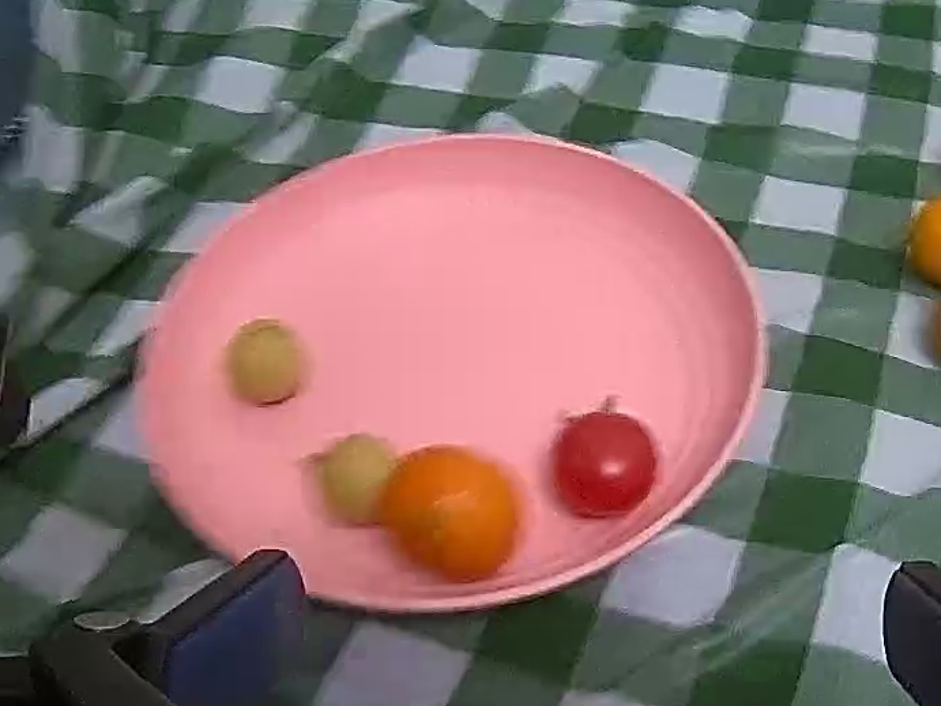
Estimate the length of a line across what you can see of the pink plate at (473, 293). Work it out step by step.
True span ≈ 19.4 cm
Edges: (143, 430), (760, 316)
Span in the image = √((760 − 143)² + (430 − 316)²) = 627 px
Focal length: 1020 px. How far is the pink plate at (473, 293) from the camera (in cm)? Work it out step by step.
Distance from the camera = focal length × true span / span in the image = 1020 × 19.4 / 627 = 31.6 cm
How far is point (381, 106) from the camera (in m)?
0.438
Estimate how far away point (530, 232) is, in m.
0.366
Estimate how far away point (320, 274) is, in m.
0.353
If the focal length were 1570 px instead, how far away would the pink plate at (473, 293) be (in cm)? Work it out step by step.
Distance from the camera = focal length × true span / span in the image = 1570 × 19.4 / 627 = 48.6 cm
